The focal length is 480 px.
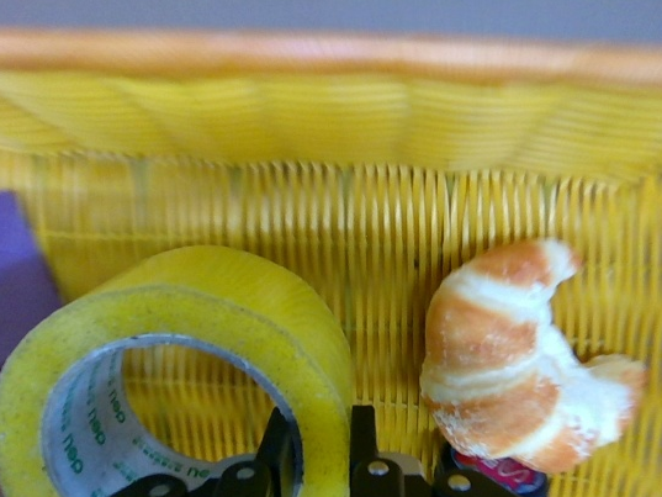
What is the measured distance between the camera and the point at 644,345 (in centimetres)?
19.4

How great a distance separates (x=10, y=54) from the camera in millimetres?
134

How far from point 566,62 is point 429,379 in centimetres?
12.2

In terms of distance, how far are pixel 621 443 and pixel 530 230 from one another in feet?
0.368

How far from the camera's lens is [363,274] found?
208 mm

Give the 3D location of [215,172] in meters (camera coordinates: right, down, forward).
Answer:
(-0.048, -0.032, 0.203)

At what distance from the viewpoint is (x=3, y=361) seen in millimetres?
195

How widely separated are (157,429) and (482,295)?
0.559 ft

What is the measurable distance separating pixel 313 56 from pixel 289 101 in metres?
0.022

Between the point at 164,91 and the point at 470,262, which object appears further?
the point at 470,262

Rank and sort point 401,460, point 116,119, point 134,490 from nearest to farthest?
1. point 134,490
2. point 116,119
3. point 401,460

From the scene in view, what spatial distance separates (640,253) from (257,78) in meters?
0.166

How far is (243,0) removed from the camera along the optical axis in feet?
0.630

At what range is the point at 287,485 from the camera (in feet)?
0.451

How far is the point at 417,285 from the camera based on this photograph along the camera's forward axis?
0.209 meters

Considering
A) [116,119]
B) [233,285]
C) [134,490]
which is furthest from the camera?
[116,119]

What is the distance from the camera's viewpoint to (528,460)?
0.589 ft

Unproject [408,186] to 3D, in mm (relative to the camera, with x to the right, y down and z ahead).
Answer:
(32, -26, 198)

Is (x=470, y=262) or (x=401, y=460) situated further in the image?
(x=401, y=460)

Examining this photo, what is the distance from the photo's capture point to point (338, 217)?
20.4 cm

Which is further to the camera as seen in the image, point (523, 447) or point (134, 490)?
point (523, 447)

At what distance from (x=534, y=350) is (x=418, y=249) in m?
0.062

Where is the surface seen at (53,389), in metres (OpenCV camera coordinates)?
(-0.077, 0.039, 0.135)
